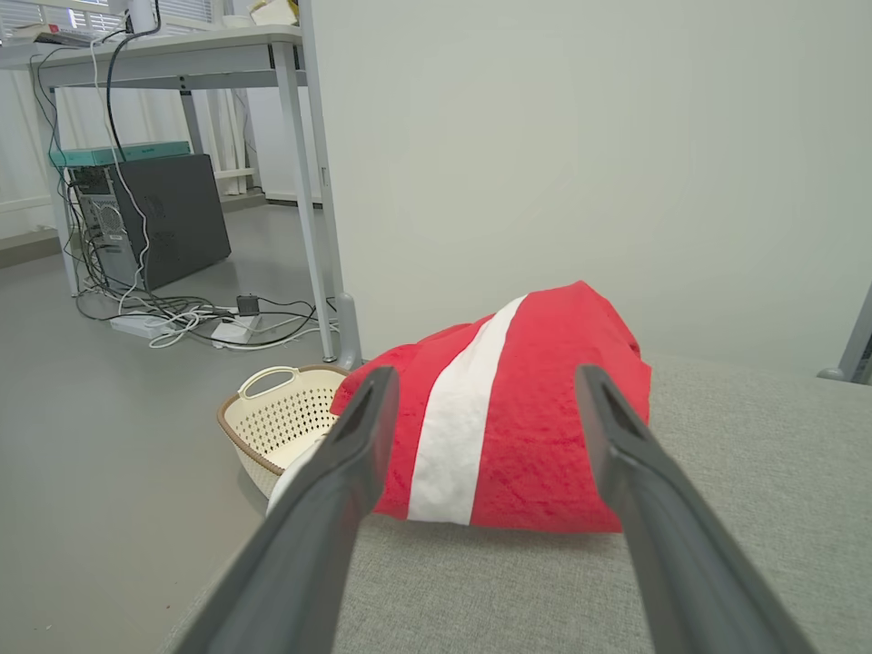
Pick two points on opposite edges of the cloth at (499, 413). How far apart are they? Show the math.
Real size ≈ 14.2 cm
Endpoints: (464, 325), (548, 531)
Size in pixels = √((548 - 464)² + (531 - 325)²) = 222 px
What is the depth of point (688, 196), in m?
0.710
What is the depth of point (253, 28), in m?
0.877
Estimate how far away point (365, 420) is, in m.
0.088
